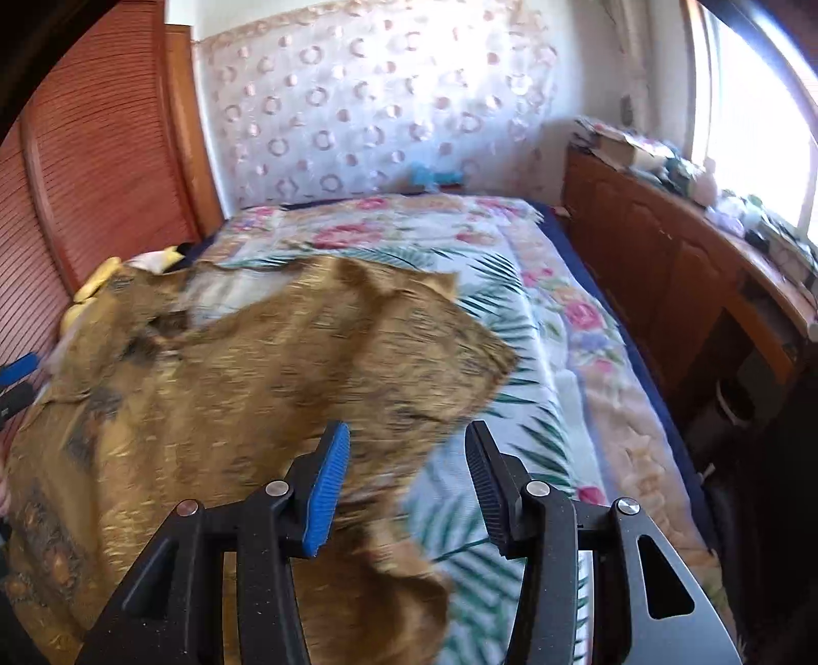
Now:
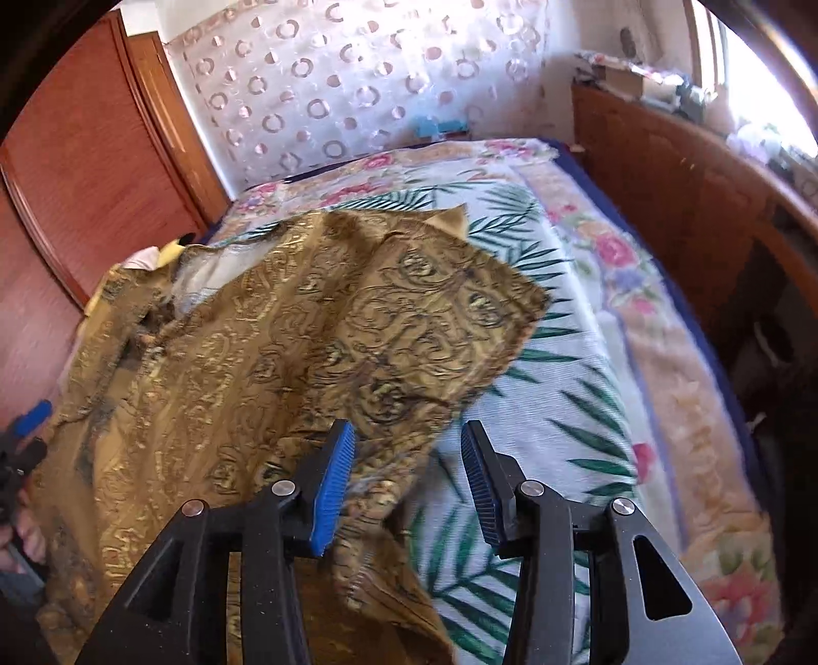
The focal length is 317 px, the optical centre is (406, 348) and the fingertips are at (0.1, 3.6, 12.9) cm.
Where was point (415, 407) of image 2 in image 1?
[419, 423]
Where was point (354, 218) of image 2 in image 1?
[364, 269]
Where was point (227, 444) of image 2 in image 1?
[246, 444]
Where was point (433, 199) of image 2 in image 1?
[433, 262]
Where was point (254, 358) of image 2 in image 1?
[273, 376]
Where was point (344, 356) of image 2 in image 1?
[363, 381]
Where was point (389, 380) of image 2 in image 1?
[401, 401]
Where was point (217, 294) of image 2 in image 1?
[237, 314]
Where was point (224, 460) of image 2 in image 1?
[242, 457]
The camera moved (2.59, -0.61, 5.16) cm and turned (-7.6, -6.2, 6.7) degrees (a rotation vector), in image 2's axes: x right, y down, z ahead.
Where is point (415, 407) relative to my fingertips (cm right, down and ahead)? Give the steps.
Same point in image 1: (419, 423)
Lens distortion: small
Without the rotation = (419, 423) rotated by (7.6, 6.2, -6.7) degrees = (459, 376)
Shift in x = 459 − 415 = 44 px
Pixels from centre = 459 − 406 = 53 px
Depth = (focal length × move right − pixels from centre × move ahead) / shift = (317 × 2.59 − 53 × 5.16) / 44 = (821.03 − 273.48) / 44 = 547.55 / 44 = 12.4 cm
Right of the camera = (x − centre x) × depth / focal length = (415 − 406) × 12.4 / 317 = 0.4 cm
Down from the camera = (y − centre y) × depth / focal length = (407 − 348) × 12.4 / 317 = 2.3 cm
From the fingertips = (right, down, depth) − fingertips = (0.4, 2.3, 12.4) − (0.1, 3.6, 12.9) = (0.3, -1.3, -0.5) cm
Is that point where the fingertips would close? maybe
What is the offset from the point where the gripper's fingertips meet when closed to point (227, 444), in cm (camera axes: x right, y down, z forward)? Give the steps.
Same point in image 1: (246, 444)
Lens distortion: too large to triangulate
Estimated depth ≈ 16.7 cm
Right of the camera ≈ -11.1 cm
Down from the camera ≈ 5.9 cm
From the fingertips = (right, down, depth) − fingertips = (-11.1, 5.9, 16.7) − (0.1, 3.6, 12.9) = (-11.2, 2.3, 3.8) cm
Is that point where the fingertips would close? no
